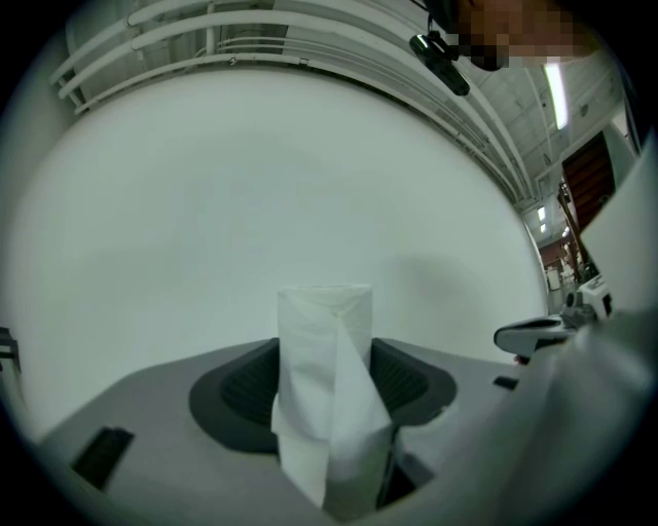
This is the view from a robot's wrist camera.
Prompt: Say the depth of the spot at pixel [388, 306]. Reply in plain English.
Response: The depth of the spot at pixel [388, 306] is 8.3 in.

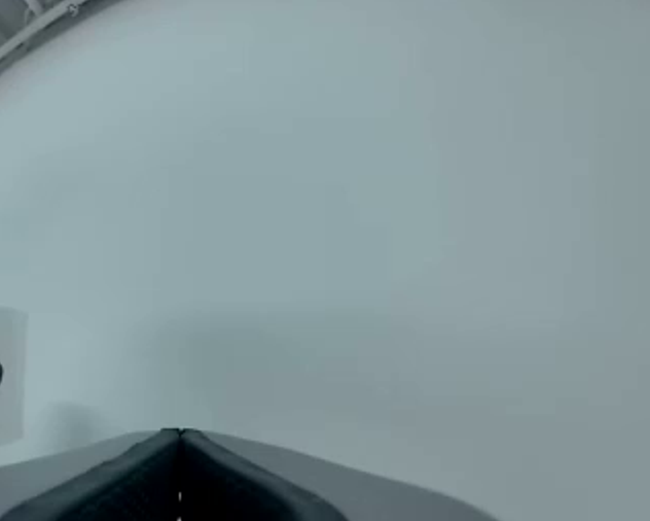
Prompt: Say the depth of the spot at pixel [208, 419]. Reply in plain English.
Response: The depth of the spot at pixel [208, 419] is 8.0 in.

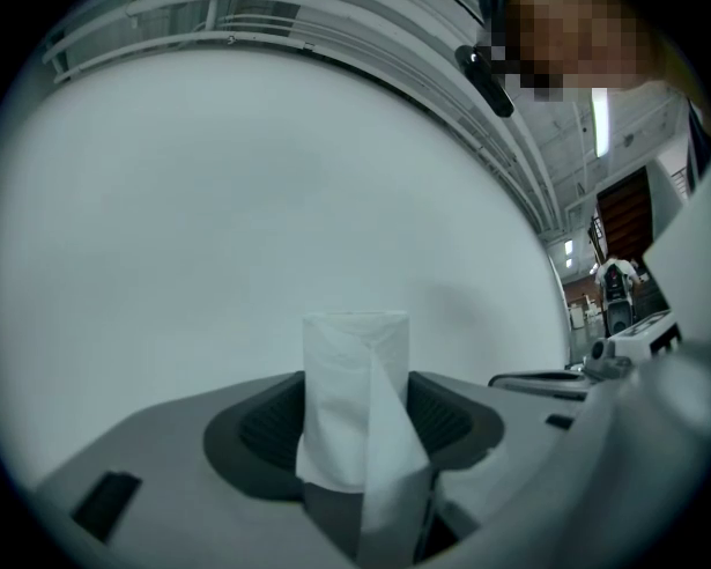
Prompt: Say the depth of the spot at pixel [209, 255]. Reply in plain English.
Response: The depth of the spot at pixel [209, 255] is 5.5 in.

